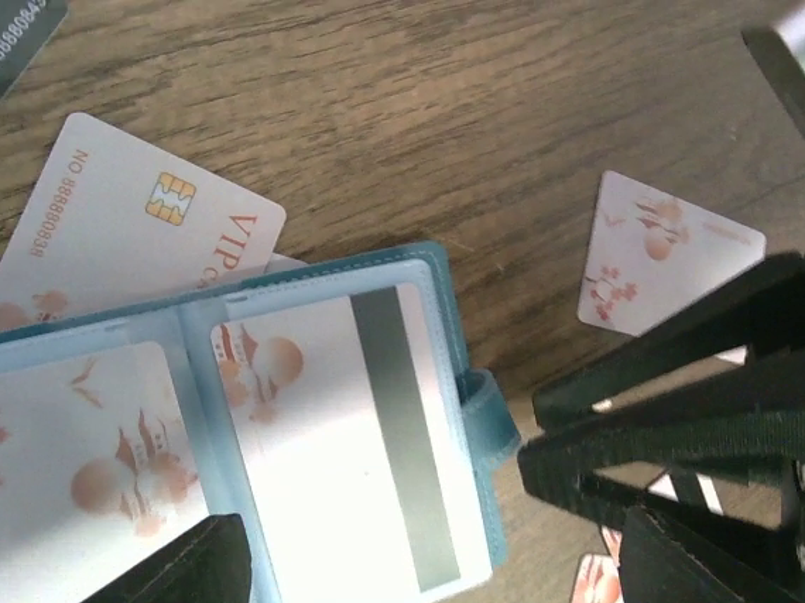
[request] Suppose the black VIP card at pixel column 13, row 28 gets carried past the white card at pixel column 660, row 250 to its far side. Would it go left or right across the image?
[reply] right
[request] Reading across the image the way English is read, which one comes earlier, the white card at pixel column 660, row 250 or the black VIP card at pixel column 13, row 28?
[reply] the black VIP card
